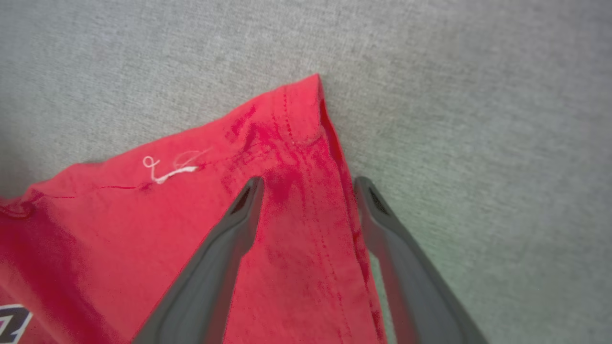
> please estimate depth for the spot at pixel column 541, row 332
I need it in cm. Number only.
10.0
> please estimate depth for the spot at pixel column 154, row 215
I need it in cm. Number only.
12.0
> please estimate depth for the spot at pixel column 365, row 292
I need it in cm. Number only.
10.5
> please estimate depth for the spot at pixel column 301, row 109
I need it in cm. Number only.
9.0
